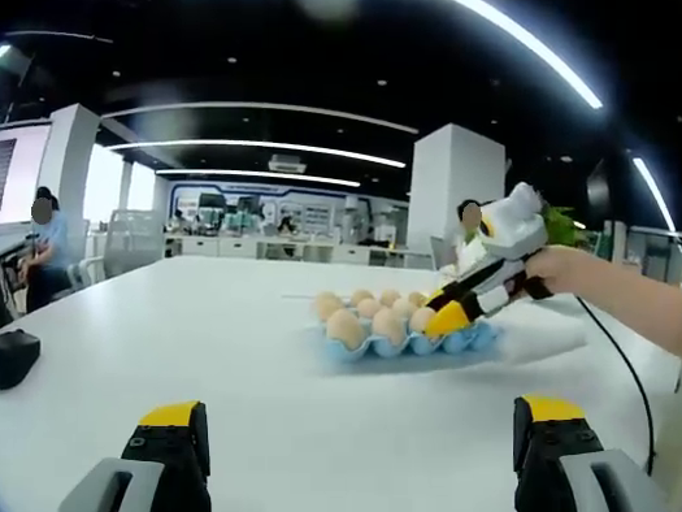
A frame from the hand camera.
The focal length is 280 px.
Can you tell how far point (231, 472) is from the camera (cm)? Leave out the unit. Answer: 11
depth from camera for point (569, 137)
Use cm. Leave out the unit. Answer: 257
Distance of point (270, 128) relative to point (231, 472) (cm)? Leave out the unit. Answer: 497
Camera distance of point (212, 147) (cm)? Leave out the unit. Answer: 509
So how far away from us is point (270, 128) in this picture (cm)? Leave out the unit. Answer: 433
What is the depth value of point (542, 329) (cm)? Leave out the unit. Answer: 43
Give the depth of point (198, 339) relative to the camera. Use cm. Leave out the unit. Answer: 29
